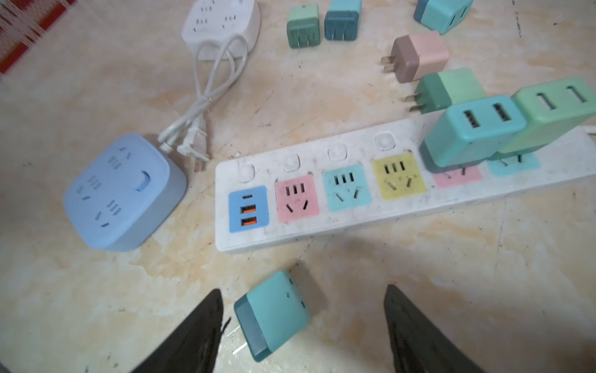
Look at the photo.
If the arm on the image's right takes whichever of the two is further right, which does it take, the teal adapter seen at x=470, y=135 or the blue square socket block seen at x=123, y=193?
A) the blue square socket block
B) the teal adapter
B)
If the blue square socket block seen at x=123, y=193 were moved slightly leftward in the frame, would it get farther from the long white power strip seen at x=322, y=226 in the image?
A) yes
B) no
A)
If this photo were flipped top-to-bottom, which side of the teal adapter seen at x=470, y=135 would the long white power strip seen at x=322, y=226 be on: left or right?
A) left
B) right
A)
